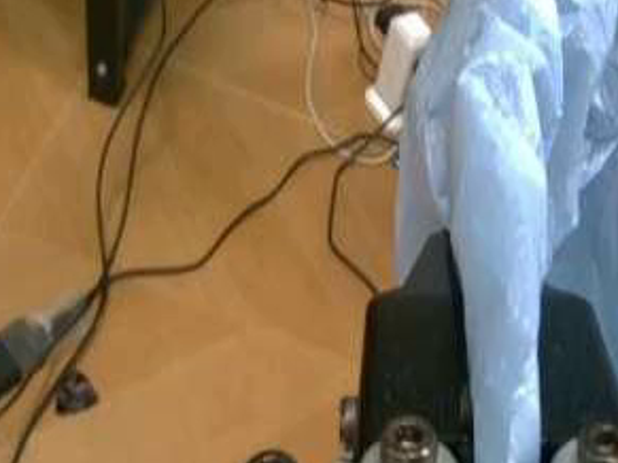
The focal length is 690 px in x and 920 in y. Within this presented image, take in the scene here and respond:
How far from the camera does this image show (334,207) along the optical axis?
1.248 metres

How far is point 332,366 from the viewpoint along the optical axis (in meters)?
1.074

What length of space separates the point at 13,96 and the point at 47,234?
0.785 ft

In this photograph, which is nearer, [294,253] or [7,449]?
[7,449]

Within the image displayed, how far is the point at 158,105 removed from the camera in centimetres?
129.6

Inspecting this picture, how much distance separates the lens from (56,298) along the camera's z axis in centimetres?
105.2

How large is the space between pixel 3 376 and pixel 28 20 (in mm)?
592

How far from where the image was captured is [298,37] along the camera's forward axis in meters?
1.478

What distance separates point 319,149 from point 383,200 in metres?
0.145

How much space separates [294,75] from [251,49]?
0.304ft

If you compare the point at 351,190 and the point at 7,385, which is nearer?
the point at 7,385

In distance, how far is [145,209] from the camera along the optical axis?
1167mm

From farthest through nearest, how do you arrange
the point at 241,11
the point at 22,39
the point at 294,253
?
the point at 241,11 > the point at 22,39 > the point at 294,253

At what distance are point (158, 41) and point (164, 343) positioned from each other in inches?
20.62

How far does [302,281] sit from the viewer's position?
1.150 meters

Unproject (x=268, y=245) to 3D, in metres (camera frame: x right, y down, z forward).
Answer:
(-0.062, 0.019, 1.176)

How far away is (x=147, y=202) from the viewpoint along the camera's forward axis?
1.175 meters

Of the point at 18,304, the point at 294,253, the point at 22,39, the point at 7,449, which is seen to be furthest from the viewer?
the point at 22,39

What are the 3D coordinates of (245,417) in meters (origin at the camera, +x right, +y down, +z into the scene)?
(-0.087, 0.201, 1.003)

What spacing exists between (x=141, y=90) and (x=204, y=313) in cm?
38.6

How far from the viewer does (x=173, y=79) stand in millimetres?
1335

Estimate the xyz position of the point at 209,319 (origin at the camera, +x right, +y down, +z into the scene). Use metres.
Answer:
(-0.146, 0.102, 1.078)

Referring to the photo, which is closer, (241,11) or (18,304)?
(18,304)
